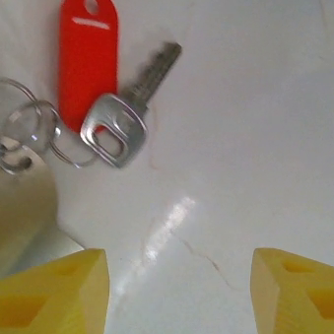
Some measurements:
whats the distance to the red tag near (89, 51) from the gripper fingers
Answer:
7.3 cm
